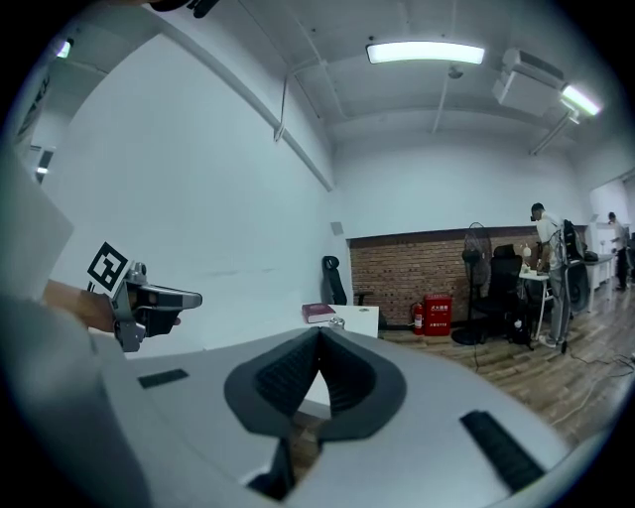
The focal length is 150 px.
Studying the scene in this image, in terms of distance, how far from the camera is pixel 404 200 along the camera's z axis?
1934 mm

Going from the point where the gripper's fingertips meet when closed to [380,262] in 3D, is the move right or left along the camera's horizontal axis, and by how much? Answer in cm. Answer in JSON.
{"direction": "right", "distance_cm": 92.7}

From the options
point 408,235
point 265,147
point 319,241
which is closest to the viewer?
point 265,147

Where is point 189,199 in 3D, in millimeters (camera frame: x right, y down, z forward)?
(-519, -217, 464)

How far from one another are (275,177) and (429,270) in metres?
2.265

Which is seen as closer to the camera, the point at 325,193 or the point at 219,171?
the point at 219,171

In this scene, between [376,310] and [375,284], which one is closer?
[376,310]

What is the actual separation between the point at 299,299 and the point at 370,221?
1556 millimetres

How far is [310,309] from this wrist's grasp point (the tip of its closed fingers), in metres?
0.825

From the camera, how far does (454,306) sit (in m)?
1.713

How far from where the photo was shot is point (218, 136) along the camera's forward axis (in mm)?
555

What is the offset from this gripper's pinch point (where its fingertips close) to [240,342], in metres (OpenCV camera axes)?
(-0.326, 0.320, 0.430)

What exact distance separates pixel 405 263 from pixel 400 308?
67.8cm

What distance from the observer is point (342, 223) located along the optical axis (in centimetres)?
226.1

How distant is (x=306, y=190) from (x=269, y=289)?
106.8 centimetres

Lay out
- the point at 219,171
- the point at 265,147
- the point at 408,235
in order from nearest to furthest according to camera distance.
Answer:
1. the point at 219,171
2. the point at 265,147
3. the point at 408,235

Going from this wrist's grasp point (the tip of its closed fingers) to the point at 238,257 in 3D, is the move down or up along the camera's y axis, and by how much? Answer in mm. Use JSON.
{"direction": "up", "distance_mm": 38}

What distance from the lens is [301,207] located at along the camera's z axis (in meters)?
1.347

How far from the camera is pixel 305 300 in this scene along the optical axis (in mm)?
1273

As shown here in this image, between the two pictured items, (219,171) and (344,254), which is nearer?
(219,171)

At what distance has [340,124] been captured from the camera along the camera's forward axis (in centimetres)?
191.1

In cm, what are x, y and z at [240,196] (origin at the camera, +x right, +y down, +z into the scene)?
(-42.0, -30.7, 71.5)

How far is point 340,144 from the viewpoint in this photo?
2.314 metres

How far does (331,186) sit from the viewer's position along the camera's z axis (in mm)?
2119

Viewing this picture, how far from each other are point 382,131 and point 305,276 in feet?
8.650

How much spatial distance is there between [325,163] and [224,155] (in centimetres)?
164.7

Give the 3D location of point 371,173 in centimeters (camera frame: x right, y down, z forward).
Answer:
(81.4, -127.7, 211.1)
